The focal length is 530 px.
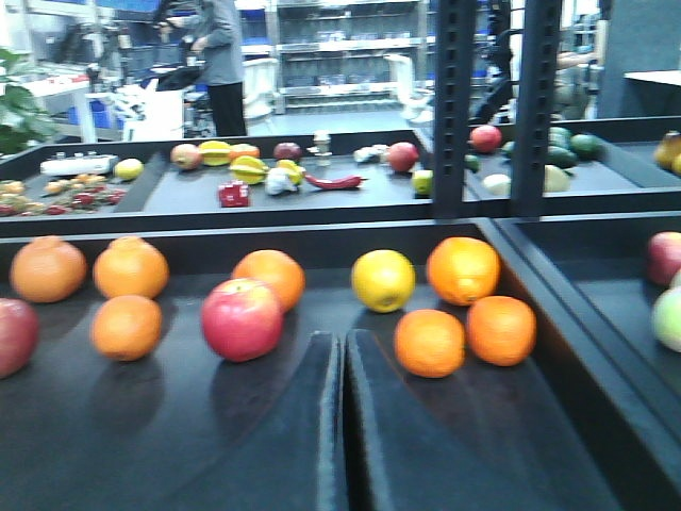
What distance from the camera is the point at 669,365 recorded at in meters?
0.588

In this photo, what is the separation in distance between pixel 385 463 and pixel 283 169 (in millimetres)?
1231

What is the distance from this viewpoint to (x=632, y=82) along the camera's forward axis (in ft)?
9.509

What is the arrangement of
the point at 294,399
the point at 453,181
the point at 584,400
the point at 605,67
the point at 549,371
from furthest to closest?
the point at 605,67, the point at 453,181, the point at 549,371, the point at 584,400, the point at 294,399

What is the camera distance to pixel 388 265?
0.690 metres

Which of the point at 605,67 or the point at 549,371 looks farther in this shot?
the point at 605,67

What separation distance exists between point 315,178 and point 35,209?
65.0cm

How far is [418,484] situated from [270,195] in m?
1.224

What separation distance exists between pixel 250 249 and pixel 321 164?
690mm

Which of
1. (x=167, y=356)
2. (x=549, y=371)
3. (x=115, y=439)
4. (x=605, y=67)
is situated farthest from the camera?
(x=605, y=67)

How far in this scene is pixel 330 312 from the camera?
0.729m

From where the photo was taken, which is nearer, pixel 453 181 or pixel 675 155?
pixel 453 181

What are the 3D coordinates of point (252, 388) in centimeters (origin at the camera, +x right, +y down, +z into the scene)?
(-9.4, 16.2, 57.7)

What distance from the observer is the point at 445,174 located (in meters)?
0.841

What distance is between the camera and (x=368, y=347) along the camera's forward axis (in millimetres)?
107

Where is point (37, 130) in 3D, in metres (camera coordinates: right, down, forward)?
(-1.301, -0.475, 2.299)

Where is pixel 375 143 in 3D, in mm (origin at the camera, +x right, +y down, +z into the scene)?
(110, -293, 1591)

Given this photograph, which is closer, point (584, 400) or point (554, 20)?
point (584, 400)

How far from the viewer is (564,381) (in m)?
0.519

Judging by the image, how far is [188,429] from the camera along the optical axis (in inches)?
20.52

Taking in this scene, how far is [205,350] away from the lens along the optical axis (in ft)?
2.144

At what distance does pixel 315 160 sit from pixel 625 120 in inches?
36.03

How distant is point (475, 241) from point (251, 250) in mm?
354
